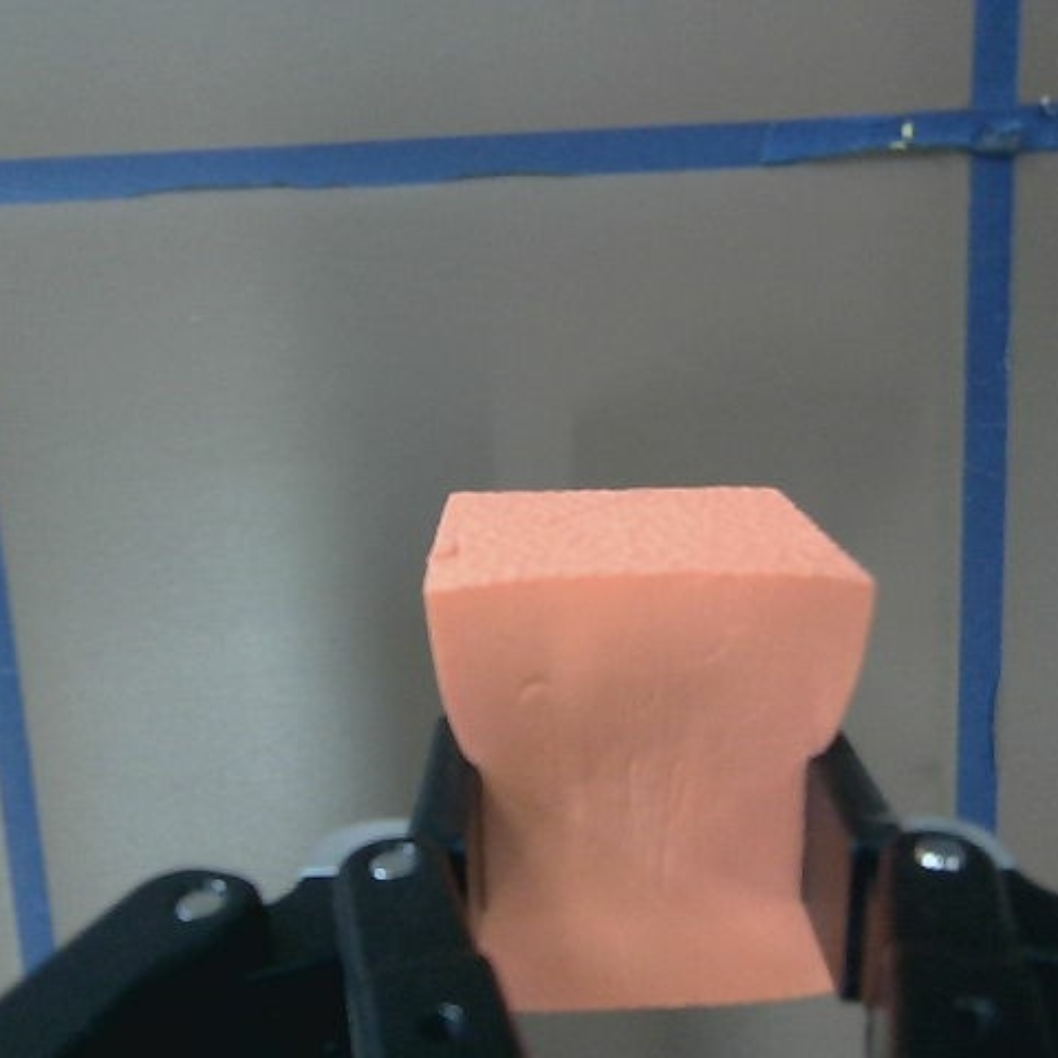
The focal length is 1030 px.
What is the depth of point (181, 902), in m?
0.104
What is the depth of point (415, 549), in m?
0.250
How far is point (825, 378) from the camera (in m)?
0.239
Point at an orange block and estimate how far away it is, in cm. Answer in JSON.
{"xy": [649, 649], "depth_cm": 13.6}
